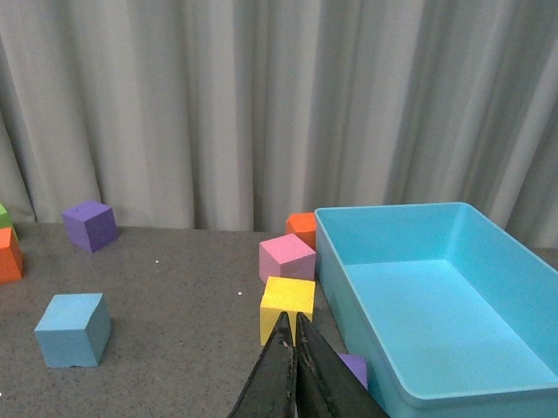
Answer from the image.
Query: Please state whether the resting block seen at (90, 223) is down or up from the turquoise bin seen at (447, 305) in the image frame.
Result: Up
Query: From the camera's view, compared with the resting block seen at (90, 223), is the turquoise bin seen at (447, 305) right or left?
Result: Right
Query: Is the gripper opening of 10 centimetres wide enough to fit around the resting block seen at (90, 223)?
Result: Yes
